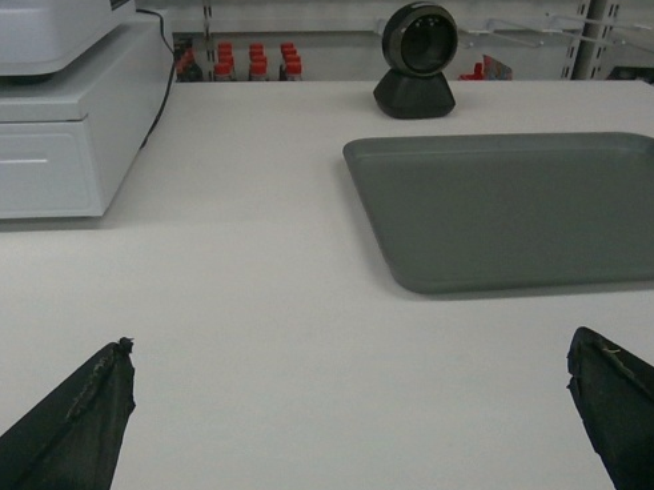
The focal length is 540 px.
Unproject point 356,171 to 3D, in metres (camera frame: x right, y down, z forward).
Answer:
(0.028, -0.074, 0.531)

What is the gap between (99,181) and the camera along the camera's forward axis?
1.420 feet

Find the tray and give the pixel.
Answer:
(542, 203)

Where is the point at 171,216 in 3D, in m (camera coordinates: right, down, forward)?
(-0.139, -0.026, 0.471)

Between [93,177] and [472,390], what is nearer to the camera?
[472,390]

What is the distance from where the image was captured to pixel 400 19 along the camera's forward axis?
657 millimetres

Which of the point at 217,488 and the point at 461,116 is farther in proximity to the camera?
the point at 461,116

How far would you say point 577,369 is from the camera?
10.3cm

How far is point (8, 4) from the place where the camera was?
1.175 ft

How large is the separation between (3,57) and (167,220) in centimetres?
17.3

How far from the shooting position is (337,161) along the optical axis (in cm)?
58.3

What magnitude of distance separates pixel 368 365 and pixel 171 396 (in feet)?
0.38

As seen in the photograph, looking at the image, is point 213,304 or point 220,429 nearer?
point 220,429

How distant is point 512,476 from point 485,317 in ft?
0.40

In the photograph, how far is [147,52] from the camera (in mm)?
611

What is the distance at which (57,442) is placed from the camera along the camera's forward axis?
0.237 ft

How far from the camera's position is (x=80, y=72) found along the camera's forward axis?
45.2cm

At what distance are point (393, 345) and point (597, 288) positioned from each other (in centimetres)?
17.0
